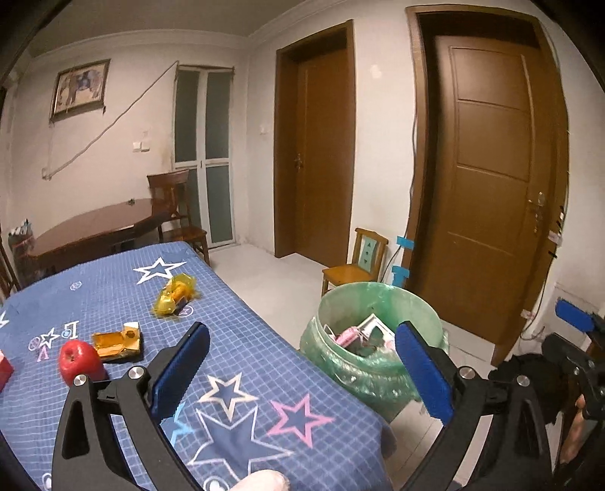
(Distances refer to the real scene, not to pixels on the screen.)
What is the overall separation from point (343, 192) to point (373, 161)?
494 millimetres

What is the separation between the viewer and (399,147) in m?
1.11

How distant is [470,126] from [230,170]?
223.1cm

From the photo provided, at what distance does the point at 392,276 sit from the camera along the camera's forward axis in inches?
52.91

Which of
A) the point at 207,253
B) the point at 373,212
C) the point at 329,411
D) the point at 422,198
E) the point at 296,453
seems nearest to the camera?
the point at 296,453

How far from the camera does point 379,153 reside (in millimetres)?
1208

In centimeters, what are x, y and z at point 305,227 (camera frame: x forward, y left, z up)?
(218.9, -2.1, 28.7)

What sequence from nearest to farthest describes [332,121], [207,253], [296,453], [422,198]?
1. [296,453]
2. [422,198]
3. [332,121]
4. [207,253]

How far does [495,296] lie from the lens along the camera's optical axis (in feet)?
3.44

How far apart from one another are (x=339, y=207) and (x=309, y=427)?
1736 millimetres

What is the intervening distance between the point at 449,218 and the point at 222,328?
1.38m

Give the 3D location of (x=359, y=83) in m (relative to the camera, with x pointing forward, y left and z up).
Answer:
(1.131, -0.355, 1.105)

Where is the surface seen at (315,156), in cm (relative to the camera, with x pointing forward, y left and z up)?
(184.7, -10.9, 85.9)

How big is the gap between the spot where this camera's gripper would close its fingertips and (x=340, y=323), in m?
0.36

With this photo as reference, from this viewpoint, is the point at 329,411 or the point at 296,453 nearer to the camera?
the point at 296,453

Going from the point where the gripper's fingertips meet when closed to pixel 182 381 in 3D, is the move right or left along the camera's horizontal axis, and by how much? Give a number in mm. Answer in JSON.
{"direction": "left", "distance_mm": 46}

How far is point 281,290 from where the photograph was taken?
176.1 centimetres

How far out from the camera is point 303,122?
183.2 cm

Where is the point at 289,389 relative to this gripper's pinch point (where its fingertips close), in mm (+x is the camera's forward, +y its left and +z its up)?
(101, 15, -116)

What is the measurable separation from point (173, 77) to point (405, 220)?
2.40 m

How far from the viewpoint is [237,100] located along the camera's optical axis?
2000mm

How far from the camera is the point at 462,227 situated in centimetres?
114.4

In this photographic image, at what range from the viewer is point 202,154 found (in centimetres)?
205.8

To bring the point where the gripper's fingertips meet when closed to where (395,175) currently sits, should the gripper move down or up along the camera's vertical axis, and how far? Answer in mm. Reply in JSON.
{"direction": "up", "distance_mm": 501}

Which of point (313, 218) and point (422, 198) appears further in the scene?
point (313, 218)

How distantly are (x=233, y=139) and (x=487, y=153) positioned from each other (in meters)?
2.29

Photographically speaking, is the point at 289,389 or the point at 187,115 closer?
the point at 289,389
